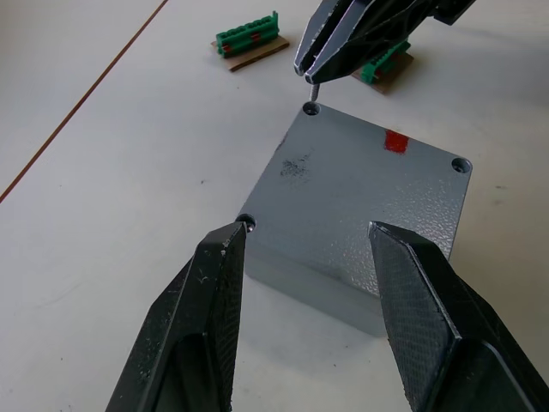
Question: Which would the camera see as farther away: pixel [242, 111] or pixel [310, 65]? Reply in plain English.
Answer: Between pixel [242, 111] and pixel [310, 65], the greater distance from the camera belongs to pixel [242, 111].

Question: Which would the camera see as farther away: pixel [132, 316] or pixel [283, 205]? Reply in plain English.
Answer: Between pixel [132, 316] and pixel [283, 205], the greater distance from the camera belongs to pixel [132, 316].

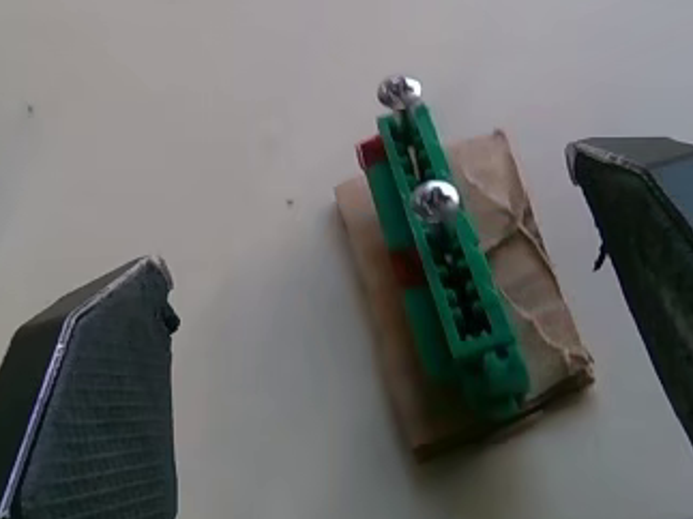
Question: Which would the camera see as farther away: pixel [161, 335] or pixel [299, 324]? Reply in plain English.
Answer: Between pixel [161, 335] and pixel [299, 324], the greater distance from the camera belongs to pixel [299, 324].

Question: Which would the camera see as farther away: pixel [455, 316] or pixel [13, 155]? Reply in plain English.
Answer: Between pixel [455, 316] and pixel [13, 155], the greater distance from the camera belongs to pixel [13, 155].

